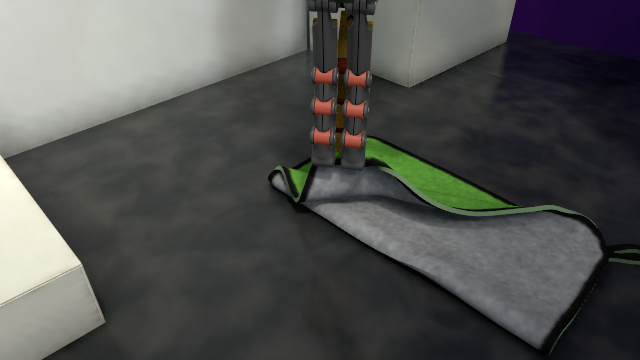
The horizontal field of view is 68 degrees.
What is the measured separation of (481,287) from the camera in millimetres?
358

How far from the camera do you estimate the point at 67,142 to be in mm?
561

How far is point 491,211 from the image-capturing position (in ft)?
1.334

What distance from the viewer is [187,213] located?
45.4 cm

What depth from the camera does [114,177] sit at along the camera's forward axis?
503 mm

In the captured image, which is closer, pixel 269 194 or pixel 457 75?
pixel 269 194

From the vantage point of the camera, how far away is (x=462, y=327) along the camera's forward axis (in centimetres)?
34.8

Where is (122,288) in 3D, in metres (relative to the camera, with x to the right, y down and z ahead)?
(-0.158, 0.087, 0.377)

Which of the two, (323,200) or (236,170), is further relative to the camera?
(236,170)

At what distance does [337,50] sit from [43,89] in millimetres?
378

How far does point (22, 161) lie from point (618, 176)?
65.5cm

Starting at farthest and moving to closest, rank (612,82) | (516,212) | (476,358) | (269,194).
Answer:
(612,82), (269,194), (516,212), (476,358)

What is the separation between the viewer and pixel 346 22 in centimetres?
38.7

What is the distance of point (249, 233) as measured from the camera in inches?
16.96

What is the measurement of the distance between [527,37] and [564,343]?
26.98 inches

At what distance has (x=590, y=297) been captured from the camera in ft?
1.217

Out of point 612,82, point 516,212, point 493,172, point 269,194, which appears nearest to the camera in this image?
point 516,212

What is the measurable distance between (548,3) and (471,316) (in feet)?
3.000

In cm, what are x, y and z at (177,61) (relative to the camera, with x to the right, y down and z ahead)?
(-19.7, -16.4, 65.3)

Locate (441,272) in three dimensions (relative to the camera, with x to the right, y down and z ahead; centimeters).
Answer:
(9.6, 7.3, 37.1)

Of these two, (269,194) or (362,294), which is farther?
(269,194)

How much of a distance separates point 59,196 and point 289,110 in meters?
0.292

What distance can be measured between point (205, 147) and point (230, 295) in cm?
23.1
